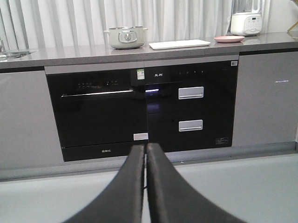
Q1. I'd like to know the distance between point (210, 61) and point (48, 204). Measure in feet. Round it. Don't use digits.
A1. Four feet.

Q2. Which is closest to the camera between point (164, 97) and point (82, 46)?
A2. Point (164, 97).

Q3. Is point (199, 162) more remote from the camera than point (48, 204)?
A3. Yes.

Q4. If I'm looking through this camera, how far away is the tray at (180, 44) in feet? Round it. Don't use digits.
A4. Five feet.

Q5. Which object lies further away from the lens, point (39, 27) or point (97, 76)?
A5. Point (39, 27).

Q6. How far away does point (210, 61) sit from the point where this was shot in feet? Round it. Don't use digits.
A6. Five feet.

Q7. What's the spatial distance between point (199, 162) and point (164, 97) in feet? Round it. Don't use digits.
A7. Two feet.

